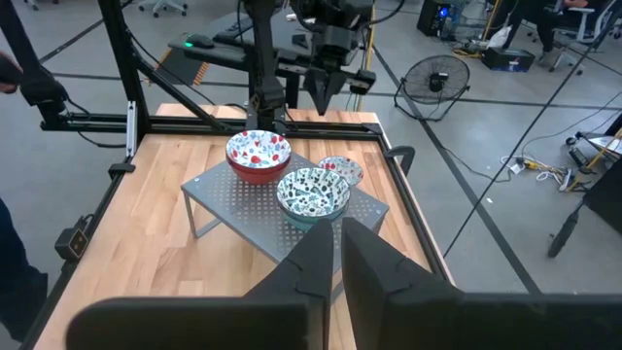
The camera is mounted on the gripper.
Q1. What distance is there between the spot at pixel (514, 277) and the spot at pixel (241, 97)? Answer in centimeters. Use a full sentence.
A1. Measured point to point, the spot at pixel (514, 277) and the spot at pixel (241, 97) are 236 cm apart.

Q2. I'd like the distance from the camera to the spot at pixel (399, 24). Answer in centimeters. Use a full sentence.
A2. The camera is separated from the spot at pixel (399, 24) by 504 cm.

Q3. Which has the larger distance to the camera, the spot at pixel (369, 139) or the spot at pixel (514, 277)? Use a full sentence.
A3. Of the pair the spot at pixel (369, 139) and the spot at pixel (514, 277), the one farther out is the spot at pixel (514, 277).

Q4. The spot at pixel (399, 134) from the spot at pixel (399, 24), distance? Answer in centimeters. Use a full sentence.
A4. Measured point to point, the spot at pixel (399, 134) and the spot at pixel (399, 24) are 327 cm apart.

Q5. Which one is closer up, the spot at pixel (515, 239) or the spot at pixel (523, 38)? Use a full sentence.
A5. Comparing how far the spot at pixel (515, 239) and the spot at pixel (523, 38) are from the camera, the nearer is the spot at pixel (515, 239).

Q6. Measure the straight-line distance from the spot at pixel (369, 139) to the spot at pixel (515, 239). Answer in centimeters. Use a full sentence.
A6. As the crow flies, the spot at pixel (369, 139) to the spot at pixel (515, 239) is 144 cm.

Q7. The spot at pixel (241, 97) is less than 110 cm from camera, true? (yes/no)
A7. no

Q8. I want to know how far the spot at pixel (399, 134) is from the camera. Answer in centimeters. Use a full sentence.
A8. The distance from the camera to the spot at pixel (399, 134) is 263 cm.

